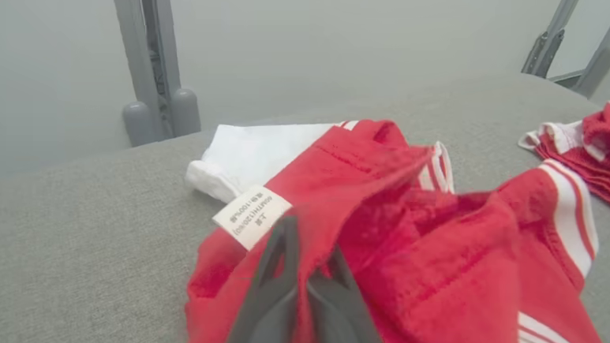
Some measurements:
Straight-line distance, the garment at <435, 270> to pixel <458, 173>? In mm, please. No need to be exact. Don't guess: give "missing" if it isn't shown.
I get 191mm.
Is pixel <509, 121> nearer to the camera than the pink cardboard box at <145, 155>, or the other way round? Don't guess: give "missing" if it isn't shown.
missing
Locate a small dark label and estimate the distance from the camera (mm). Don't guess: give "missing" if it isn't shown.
missing
